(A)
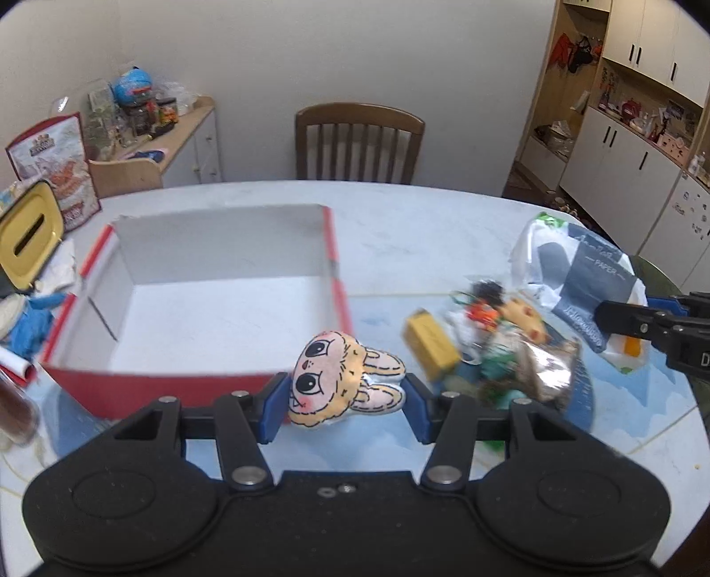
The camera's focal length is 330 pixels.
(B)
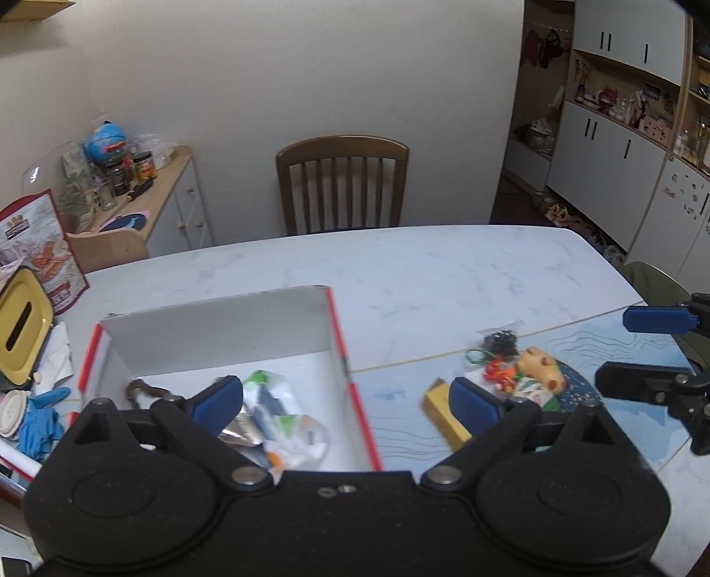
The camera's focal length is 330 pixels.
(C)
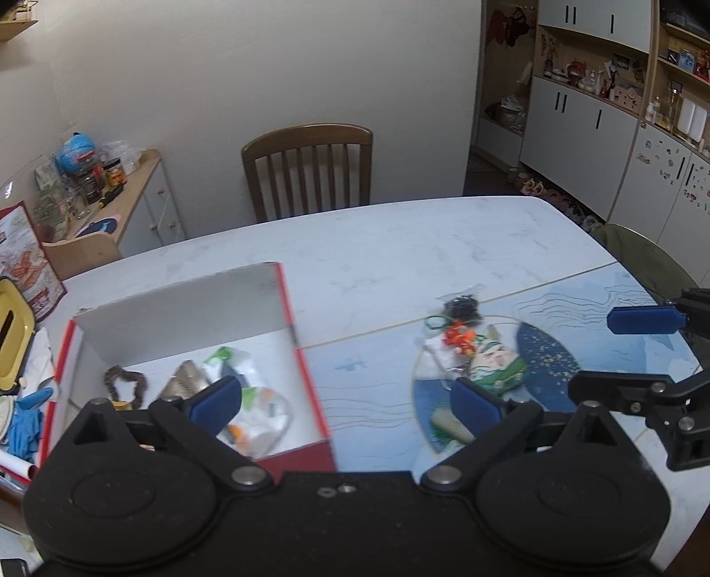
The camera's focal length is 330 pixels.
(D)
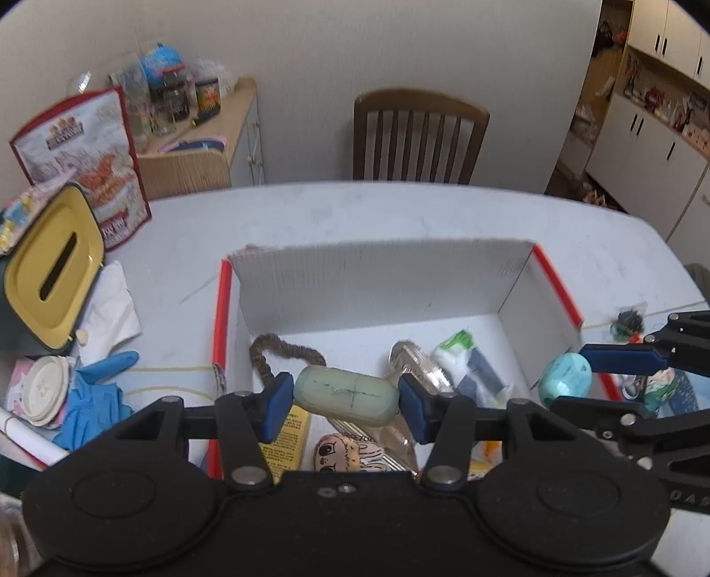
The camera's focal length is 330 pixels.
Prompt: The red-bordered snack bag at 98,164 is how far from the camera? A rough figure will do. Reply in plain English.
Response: Roughly 31 cm from the viewpoint.

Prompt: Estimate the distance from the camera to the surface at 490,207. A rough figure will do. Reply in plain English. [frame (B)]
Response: The camera is 143 cm from the surface at 490,207.

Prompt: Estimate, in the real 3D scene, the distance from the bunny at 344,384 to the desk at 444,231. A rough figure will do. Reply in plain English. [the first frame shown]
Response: Estimated: 46 cm.

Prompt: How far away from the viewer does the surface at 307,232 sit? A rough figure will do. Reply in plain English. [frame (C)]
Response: Around 58 cm.

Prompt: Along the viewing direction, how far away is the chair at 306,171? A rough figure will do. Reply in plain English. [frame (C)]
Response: Looks like 113 cm.

